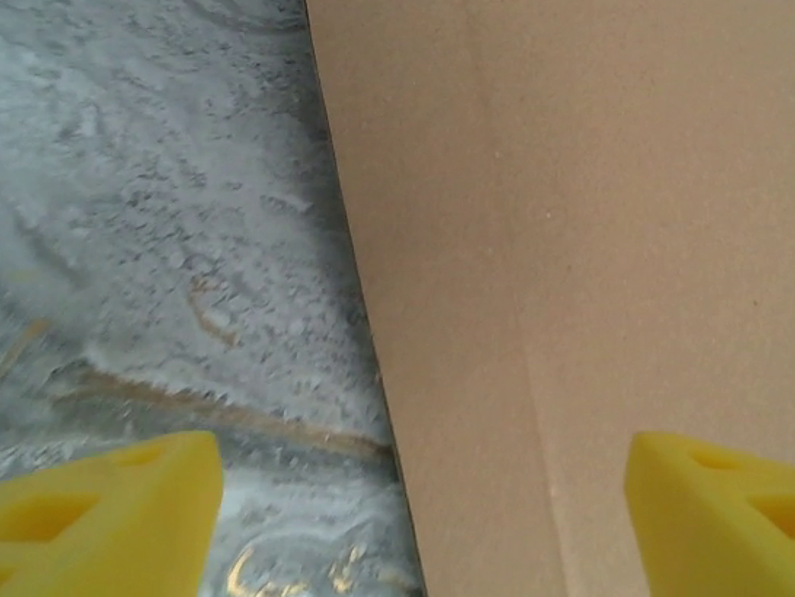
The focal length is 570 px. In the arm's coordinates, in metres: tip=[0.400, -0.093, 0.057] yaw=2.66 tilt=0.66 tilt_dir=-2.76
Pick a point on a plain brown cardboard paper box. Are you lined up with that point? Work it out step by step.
Plain brown cardboard paper box: pixel (600, 102)
Where the gripper would land if lowered straight down: (340, 409)
Gap right in the picture: about 0.077 m
Gap up in the picture: about 0.080 m
Picture right, in the arm's axes = (cos(yaw), sin(yaw)) = (cos(2.66), sin(2.66)) = (-0.886, 0.463)
Picture up, in the arm's axes = (-sin(yaw), cos(yaw)) = (-0.463, -0.886)
Move = gap right * picture right + gap up * picture up = 0.077 * (-0.886, 0.463) + 0.080 * (-0.463, -0.886) = (-0.105, -0.035) m
Target = tip + move = (0.400, -0.093) + (-0.105, -0.035) = (0.295, -0.128) m
Length of the move = sqrt((-0.105)^2 + (-0.035)^2) = 0.111 m
Lined up (within 0.02 m)? 0.111 >= 0.02, so no
